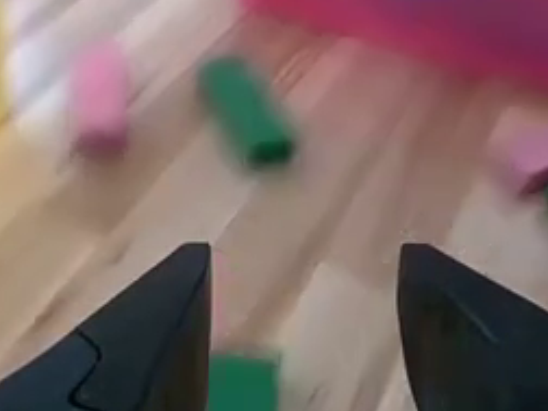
Prompt: I want the one farther from the camera, the spot at pixel x=479, y=281 or the spot at pixel x=499, y=109.
Response: The spot at pixel x=499, y=109

Prompt: Which one is farther, camera-wise: the spot at pixel x=25, y=292 or the spot at pixel x=218, y=77?
Response: The spot at pixel x=218, y=77

Prompt: between the spot at pixel x=433, y=18 and the spot at pixel x=114, y=5 which is further from camera
Response: The spot at pixel x=114, y=5

